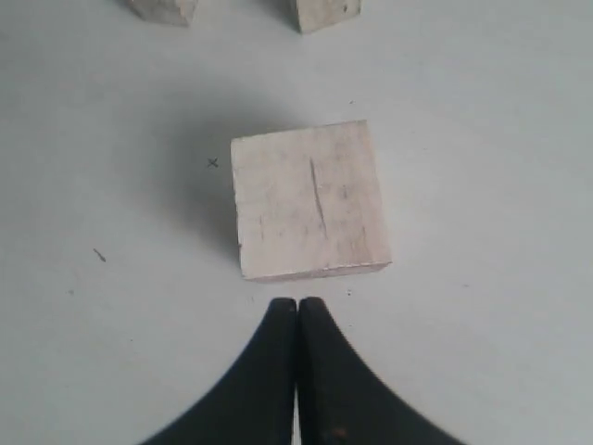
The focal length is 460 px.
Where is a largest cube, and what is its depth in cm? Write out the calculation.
Location: (310, 198)
Edges: (237, 213), (380, 192)
Span in the image = √((380 − 237)² + (213 − 192)²) = 145 px
True span ≈ 7.6 cm
Distance from the camera = focal length × true span / span in the image = 460 × 7.6 / 145 = 24.1 cm
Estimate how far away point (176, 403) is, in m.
0.306
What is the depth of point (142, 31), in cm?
36.6
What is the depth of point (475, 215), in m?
0.311
